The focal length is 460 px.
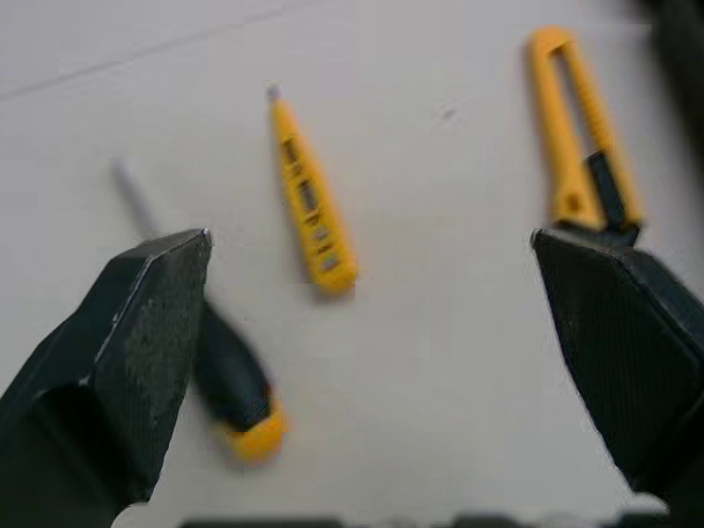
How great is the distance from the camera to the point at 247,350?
16.0cm

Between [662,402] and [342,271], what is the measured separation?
0.118 meters

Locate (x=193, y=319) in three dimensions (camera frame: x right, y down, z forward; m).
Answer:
(-0.031, 0.011, 0.090)

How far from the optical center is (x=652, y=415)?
6.3cm

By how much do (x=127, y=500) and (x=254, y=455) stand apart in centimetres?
8.4

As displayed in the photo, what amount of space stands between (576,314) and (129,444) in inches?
2.98

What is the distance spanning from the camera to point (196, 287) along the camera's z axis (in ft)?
0.300

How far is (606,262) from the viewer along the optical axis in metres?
0.073

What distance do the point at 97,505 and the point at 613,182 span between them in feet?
0.670

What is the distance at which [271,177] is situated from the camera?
203 mm

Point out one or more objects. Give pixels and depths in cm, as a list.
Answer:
- dark-handled screwdriver (229, 381): 15.1 cm

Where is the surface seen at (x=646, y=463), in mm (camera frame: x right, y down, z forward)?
(43, 29, 65)

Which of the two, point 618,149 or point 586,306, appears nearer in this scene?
point 586,306

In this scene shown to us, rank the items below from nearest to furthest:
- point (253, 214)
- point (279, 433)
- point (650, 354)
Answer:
point (650, 354), point (279, 433), point (253, 214)

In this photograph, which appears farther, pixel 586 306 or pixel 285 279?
pixel 285 279

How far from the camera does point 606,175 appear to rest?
0.191 metres

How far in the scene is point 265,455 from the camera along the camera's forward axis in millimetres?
149

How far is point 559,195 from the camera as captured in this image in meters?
0.189
